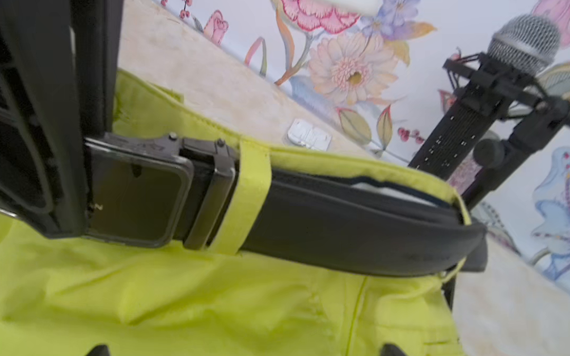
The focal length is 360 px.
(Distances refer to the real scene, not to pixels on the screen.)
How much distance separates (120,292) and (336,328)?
124 mm

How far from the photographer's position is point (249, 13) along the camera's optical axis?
0.60 metres

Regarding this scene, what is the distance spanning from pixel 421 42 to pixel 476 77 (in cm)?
19.1

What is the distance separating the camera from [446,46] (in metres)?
0.48

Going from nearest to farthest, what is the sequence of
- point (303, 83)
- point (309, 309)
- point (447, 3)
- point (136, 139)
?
point (136, 139)
point (309, 309)
point (447, 3)
point (303, 83)

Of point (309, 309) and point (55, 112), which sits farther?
point (309, 309)

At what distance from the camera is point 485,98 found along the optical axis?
0.33 metres

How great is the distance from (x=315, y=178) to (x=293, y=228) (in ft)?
0.07

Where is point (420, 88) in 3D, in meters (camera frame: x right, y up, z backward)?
(0.185, 0.117, -0.515)

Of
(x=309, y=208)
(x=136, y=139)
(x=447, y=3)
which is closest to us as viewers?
(x=136, y=139)

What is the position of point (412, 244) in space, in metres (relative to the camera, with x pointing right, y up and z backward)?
(0.055, -0.027, -0.163)

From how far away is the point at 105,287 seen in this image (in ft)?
0.49

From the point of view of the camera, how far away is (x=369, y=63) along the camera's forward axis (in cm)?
53.6

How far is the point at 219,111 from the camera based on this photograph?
474mm

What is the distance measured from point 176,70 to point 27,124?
0.46 metres

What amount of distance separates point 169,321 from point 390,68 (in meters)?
0.46

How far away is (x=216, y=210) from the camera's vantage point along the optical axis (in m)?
0.13

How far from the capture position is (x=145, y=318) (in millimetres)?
160

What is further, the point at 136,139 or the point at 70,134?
the point at 136,139

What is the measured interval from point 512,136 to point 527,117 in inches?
0.63

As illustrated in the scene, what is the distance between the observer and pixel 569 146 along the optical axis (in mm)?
467

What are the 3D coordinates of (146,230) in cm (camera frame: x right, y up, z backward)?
(-5.0, -1.7, -12.3)

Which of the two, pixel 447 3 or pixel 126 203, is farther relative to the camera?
pixel 447 3
